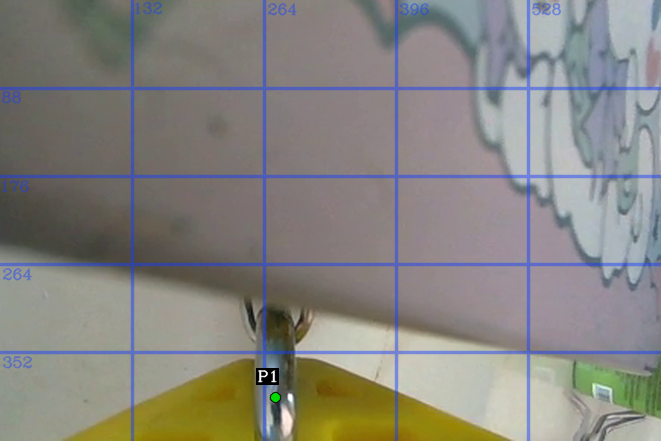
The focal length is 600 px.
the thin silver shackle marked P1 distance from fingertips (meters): 0.032
